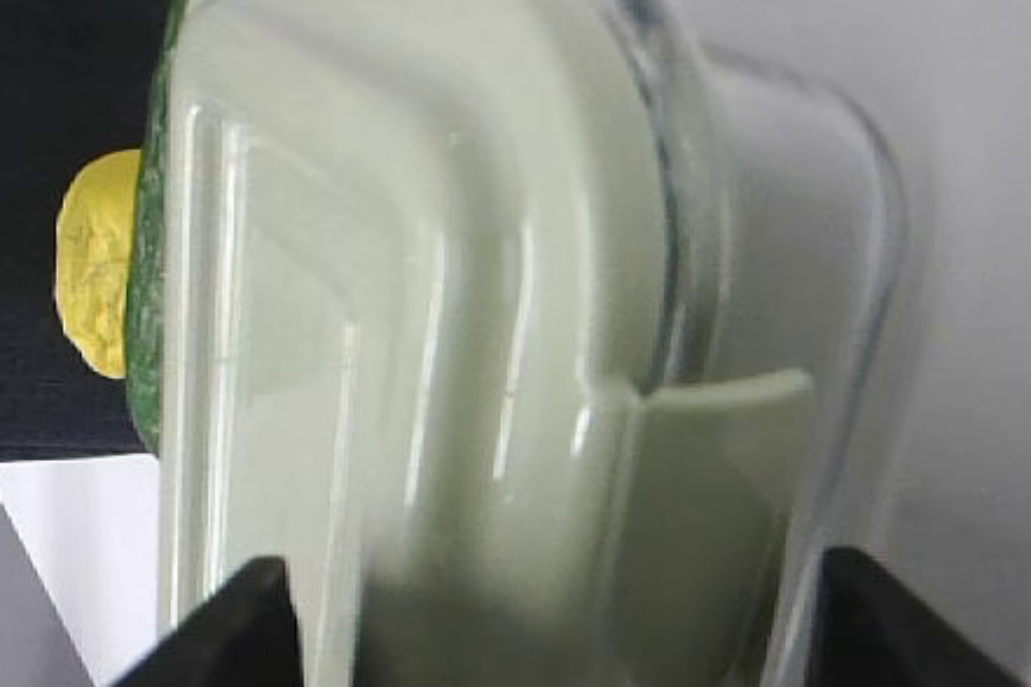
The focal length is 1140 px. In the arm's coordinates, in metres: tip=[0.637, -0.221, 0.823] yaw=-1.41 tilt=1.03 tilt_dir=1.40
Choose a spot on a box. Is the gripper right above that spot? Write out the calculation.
Box: pixel (508, 435)
Where the gripper would land: (546, 631)
Error right in the picture ≈ 0.017 m, after correcting for the viewing angle (in raw pixels, the point is left of the landing spot)
Error up in the picture ≈ 0.025 m
Picture right, in the arm's axes = (cos(yaw), sin(yaw)) = (cos(-1.41), sin(-1.41)) = (0.160, -0.987)
Picture up, in the arm's axes = (-sin(yaw), cos(yaw)) = (0.987, 0.160)
Move = error right × picture right + error up × picture up = 0.017 × (0.160, -0.987) + 0.025 × (0.987, 0.160) = (0.027, -0.013) m
Target = tip + move = (0.637, -0.221) + (0.027, -0.013) = (0.664, -0.234) m
Distance to move = √(0.027² + (-0.013)²) = 0.030 m
Lined up (within 0.02 m)? 0.030 ≥ 0.02, so no
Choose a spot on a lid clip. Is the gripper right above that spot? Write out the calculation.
Lid clip: pixel (704, 538)
Where the gripper would land: (546, 631)
Error right in the picture ≈ 0.026 m
Error up in the picture ≈ 0.016 m
Picture right, in the arm's axes = (cos(yaw), sin(yaw)) = (cos(-1.41), sin(-1.41)) = (0.160, -0.987)
Picture up, in the arm's axes = (-sin(yaw), cos(yaw)) = (0.987, 0.160)
Move = error right × picture right + error up × picture up = 0.026 × (0.160, -0.987) + 0.016 × (0.987, 0.160) = (0.020, -0.023) m
Target = tip + move = (0.637, -0.221) + (0.020, -0.023) = (0.657, -0.244) m
Distance to move = √(0.020² + (-0.023)²) = 0.030 m
Lined up (within 0.02 m)? 0.030 ≥ 0.02, so no
